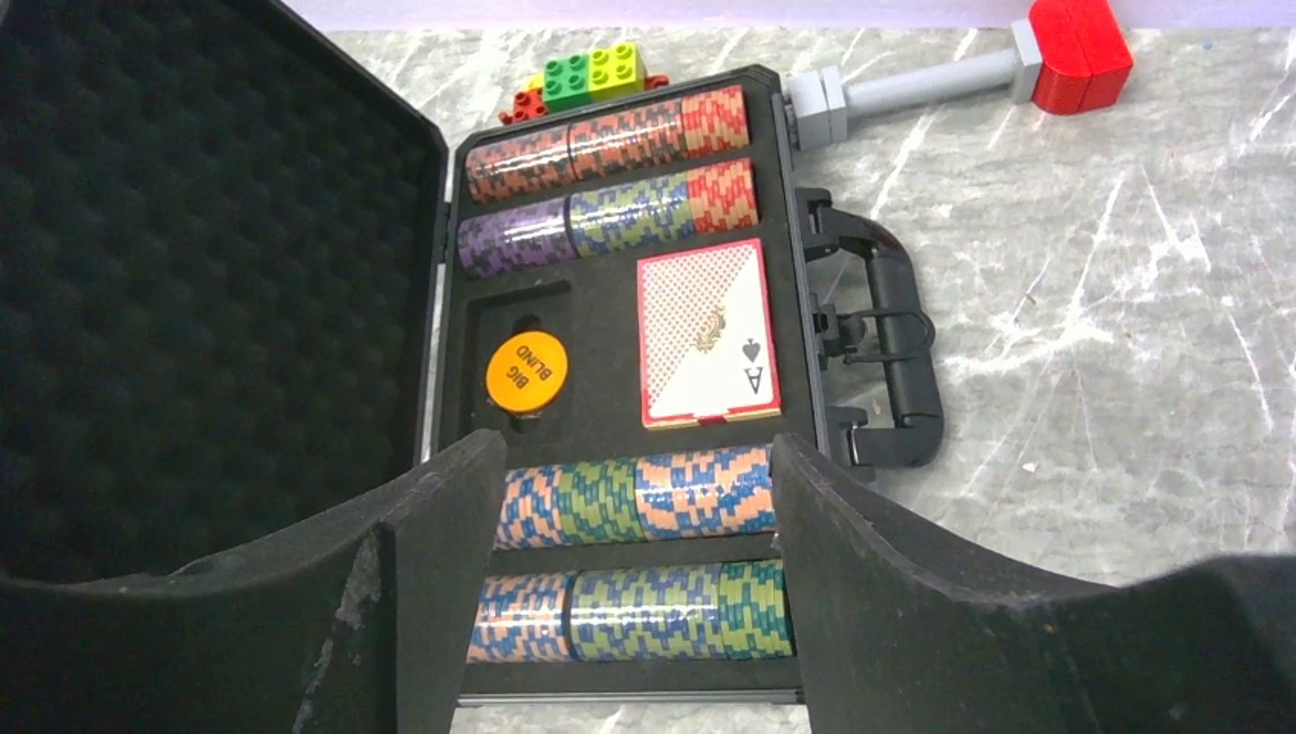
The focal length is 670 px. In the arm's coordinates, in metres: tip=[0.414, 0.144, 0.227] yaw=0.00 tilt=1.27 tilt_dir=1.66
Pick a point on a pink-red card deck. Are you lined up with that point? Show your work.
Pink-red card deck: pixel (708, 375)
Going straight down, the gripper lands at: (753, 539)
Offset right in the image ≈ -0.017 m
Offset up in the image ≈ 0.075 m
Image right, in the arm's axes = (cos(yaw), sin(yaw)) = (cos(0.00), sin(0.00)) = (1.000, 0.000)
Image up, in the arm's axes = (-sin(yaw), cos(yaw)) = (0.000, 1.000)
Move = offset right * image right + offset up * image up = -0.017 * (1.000, 0.000) + 0.075 * (0.000, 1.000) = (-0.017, 0.075) m
Target = tip + move = (0.414, 0.144) + (-0.017, 0.075) = (0.397, 0.219) m
Distance to move = sqrt((-0.017)^2 + 0.075^2) = 0.077 m
Lined up (within 0.02 m)? 0.077 >= 0.02, so no
